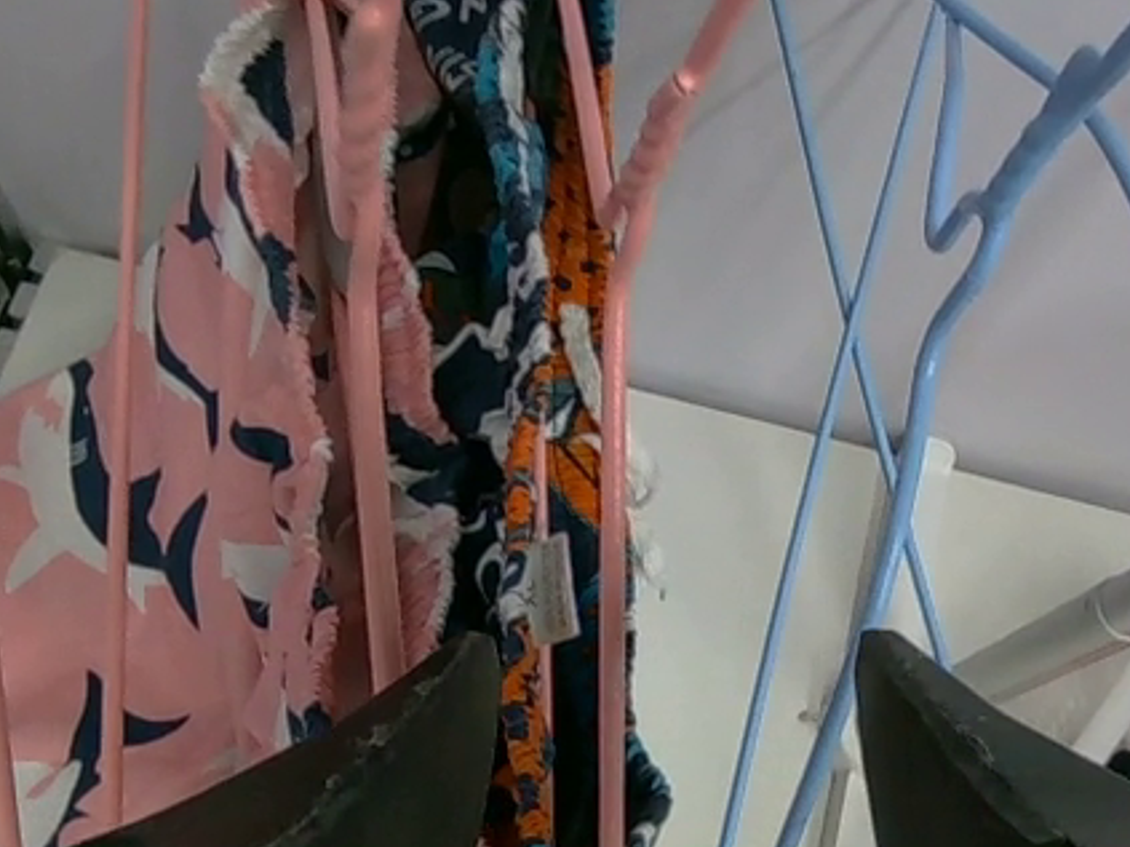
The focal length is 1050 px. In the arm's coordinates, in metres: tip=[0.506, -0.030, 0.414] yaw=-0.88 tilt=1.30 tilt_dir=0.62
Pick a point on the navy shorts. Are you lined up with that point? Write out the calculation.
Navy shorts: pixel (527, 418)
Going straight down, the gripper lands at: (581, 756)
Error right in the picture ≈ -0.015 m
Error up in the picture ≈ 0.072 m
Picture right, in the arm's axes = (cos(yaw), sin(yaw)) = (cos(-0.88), sin(-0.88)) = (0.637, -0.771)
Picture up, in the arm's axes = (-sin(yaw), cos(yaw)) = (0.771, 0.637)
Move = error right · picture right + error up · picture up = -0.015 · (0.637, -0.771) + 0.072 · (0.771, 0.637) = (0.046, 0.057) m
New position = tip + move = (0.506, -0.030) + (0.046, 0.057) = (0.552, 0.027) m
Distance to move = √(0.046² + 0.057²) = 0.073 m
Lined up (within 0.02 m)? 0.073 ≥ 0.02, so no
